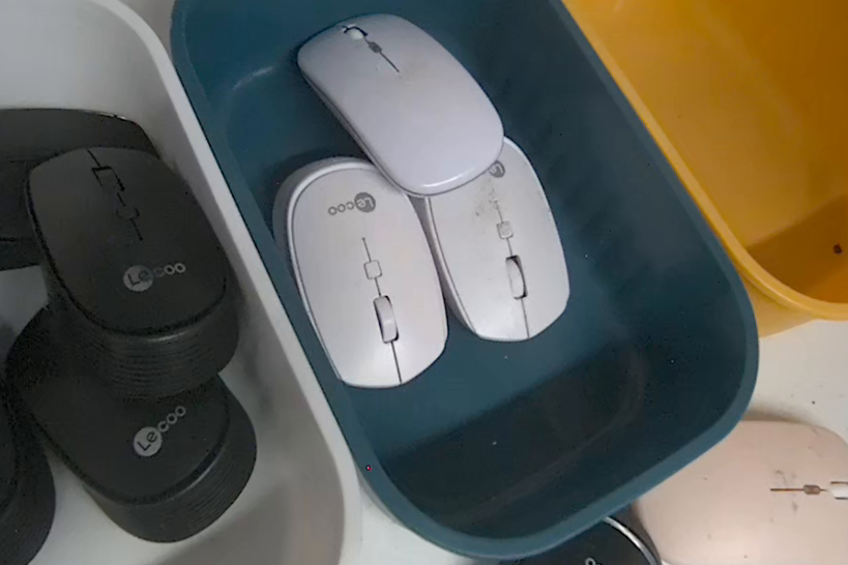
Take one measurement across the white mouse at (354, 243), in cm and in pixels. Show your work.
Actual size ≈ 9.2 cm
Opposite edges: (325, 160), (404, 382)
Size in the image = √((404 − 325)² + (382 − 160)²) = 236 px
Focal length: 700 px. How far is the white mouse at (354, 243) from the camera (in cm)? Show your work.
Depth = focal length × actual size / size in the image = 700 × 9.2 / 236 = 27.3 cm
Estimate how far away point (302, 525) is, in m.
0.263
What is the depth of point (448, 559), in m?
0.276
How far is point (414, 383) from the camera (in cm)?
29.4
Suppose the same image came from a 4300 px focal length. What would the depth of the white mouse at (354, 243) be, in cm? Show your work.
Depth = focal length × actual size / size in the image = 4300 × 9.2 / 236 = 167.6 cm
